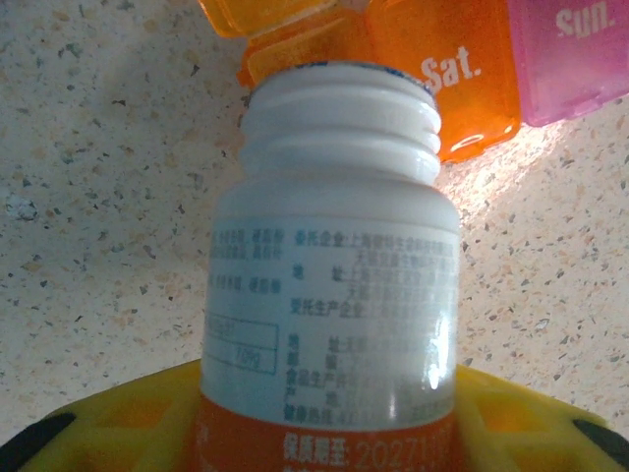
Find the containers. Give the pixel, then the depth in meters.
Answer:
[462,80], 0.083 meters

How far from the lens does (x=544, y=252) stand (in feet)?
0.419

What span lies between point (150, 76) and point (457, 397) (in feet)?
0.335

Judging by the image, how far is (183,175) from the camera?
10.8 centimetres

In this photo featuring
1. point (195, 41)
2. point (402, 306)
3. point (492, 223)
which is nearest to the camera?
point (402, 306)

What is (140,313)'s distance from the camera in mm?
124

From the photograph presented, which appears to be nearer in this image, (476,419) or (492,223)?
(476,419)

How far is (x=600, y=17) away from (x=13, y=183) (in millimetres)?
151

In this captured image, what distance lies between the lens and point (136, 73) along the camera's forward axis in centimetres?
9.8

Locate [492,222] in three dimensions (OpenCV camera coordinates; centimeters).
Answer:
(5.7, -0.4, 12.2)

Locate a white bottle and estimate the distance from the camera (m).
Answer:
(334,285), 0.054 m

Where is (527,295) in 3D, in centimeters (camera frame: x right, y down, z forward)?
(7.5, 2.1, 13.4)

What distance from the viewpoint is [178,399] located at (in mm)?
68

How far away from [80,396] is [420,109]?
14.6 cm

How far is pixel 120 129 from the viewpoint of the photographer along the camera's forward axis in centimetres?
10.2

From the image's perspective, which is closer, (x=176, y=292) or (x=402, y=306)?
(x=402, y=306)

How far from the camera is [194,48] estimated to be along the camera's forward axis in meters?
0.097

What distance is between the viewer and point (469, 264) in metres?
0.127

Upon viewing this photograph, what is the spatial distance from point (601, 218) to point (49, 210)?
0.563ft
